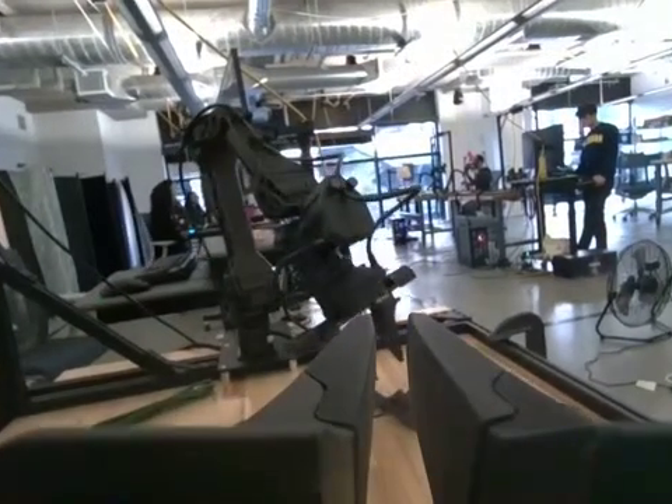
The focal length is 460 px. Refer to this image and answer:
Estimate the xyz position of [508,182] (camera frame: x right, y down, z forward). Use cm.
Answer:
(192.5, -77.0, 497.7)

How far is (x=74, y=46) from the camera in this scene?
410.1 cm

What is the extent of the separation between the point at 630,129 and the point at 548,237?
171.6 centimetres

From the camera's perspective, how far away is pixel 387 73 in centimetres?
535.7

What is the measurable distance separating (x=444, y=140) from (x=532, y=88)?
4.052 ft

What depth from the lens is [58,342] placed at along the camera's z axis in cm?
247.3

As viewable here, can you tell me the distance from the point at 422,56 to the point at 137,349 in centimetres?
532.2

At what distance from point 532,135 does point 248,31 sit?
2.942m

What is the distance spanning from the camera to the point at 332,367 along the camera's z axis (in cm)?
7.5

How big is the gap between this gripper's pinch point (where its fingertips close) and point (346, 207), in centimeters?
38.8

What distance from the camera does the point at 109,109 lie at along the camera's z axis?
521.1 cm

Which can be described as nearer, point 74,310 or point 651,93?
point 74,310

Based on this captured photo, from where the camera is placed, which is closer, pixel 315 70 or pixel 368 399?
pixel 368 399

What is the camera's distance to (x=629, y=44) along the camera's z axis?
16.416ft

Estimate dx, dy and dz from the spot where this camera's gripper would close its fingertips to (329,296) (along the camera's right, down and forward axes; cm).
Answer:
(-2.1, 3.2, 41.4)

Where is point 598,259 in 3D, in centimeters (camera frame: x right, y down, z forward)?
(249.7, 7.4, 420.5)

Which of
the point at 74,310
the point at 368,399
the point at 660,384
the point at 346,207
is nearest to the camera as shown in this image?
the point at 368,399

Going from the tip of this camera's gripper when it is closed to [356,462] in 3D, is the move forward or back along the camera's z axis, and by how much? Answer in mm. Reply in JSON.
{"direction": "back", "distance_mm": 59}

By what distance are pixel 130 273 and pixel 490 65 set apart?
5225 mm

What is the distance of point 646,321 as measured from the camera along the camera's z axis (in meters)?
2.768

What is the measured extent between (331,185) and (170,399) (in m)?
0.387

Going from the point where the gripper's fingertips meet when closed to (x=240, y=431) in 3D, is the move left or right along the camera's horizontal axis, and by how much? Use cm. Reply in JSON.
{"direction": "left", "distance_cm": 2.1}

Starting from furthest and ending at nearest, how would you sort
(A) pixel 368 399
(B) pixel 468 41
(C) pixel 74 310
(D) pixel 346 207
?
(B) pixel 468 41, (C) pixel 74 310, (D) pixel 346 207, (A) pixel 368 399

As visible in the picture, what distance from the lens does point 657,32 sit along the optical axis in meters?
4.606

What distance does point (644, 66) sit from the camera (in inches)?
197.95

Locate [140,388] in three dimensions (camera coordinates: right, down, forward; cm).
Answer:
(-30.0, 21.0, 70.1)

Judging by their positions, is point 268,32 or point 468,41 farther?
point 468,41
